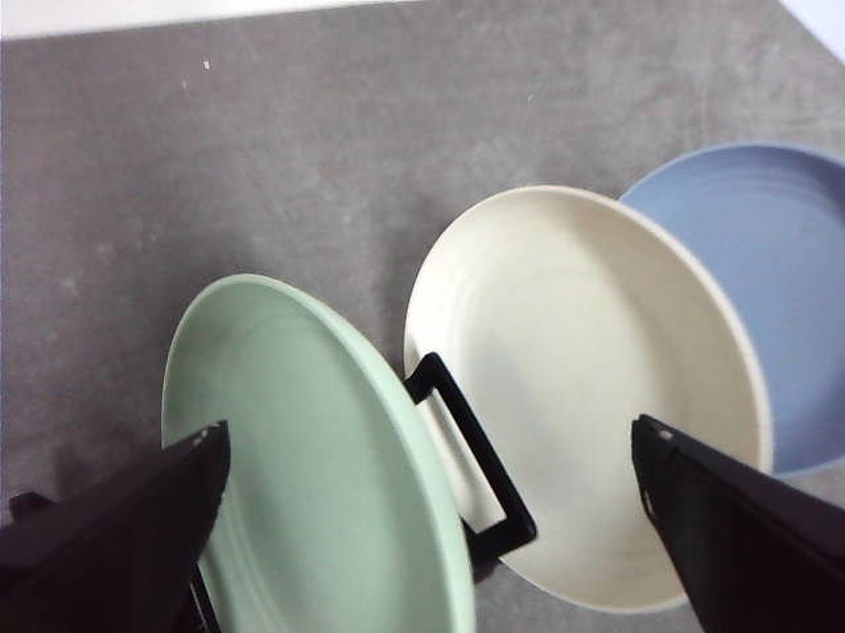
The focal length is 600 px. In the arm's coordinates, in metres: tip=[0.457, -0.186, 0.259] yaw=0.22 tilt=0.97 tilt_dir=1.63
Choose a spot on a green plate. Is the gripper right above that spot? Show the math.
Green plate: pixel (338, 537)
Where the gripper would land: (356, 583)
Gap right in the picture ≈ -0.009 m
Gap up in the picture ≈ 0.016 m
Picture right, in the arm's axes = (cos(yaw), sin(yaw)) = (cos(0.22), sin(0.22)) = (0.976, 0.218)
Picture up, in the arm's axes = (-sin(yaw), cos(yaw)) = (-0.218, 0.976)
Move = gap right · picture right + gap up · picture up = -0.009 · (0.976, 0.218) + 0.016 · (-0.218, 0.976) = (-0.012, 0.014) m
Goal = tip + move = (0.457, -0.186) + (-0.012, 0.014) = (0.445, -0.172) m
Distance to move = √((-0.012)² + 0.014²) = 0.018 m
Lined up (within 0.02 m)? 0.018 < 0.02, so yes
